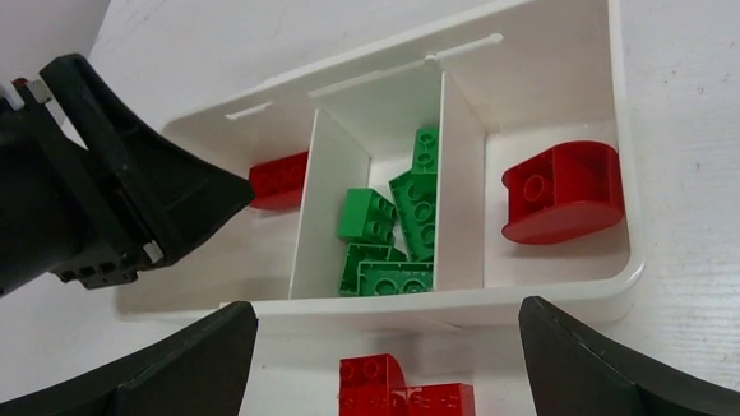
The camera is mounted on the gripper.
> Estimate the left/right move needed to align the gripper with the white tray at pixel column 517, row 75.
0.065 m to the right
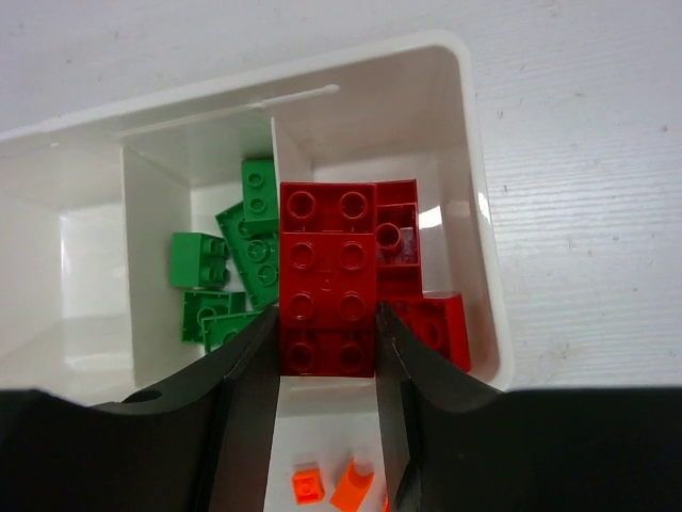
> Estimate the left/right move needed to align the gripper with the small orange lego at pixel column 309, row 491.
0.015 m to the left
